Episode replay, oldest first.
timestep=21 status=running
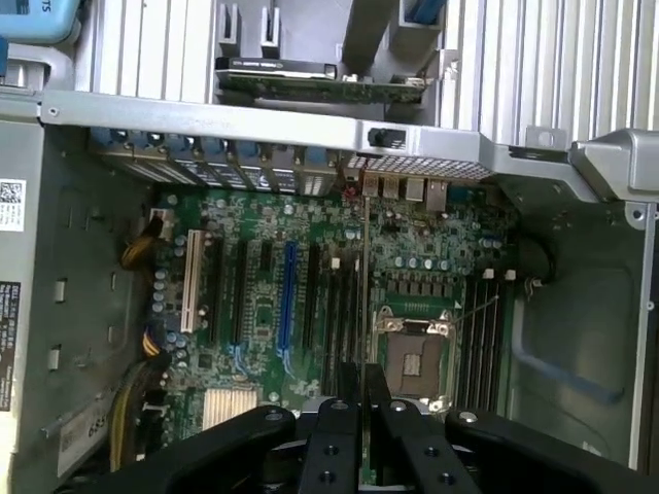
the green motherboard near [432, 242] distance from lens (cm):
36.7
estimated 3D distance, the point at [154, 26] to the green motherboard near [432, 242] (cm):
32.2
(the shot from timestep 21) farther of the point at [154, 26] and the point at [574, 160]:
point at [154, 26]
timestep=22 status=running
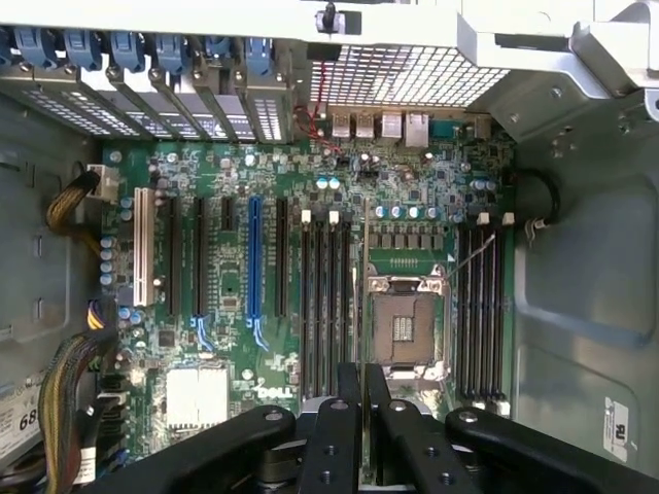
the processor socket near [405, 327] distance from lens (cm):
31.9
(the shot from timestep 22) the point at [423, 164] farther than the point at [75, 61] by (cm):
13.3
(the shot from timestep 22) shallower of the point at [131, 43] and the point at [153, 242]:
point at [131, 43]
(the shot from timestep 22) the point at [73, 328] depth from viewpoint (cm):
28.0
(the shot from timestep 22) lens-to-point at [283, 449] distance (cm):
9.5
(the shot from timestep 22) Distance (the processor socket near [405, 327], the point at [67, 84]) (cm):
26.7
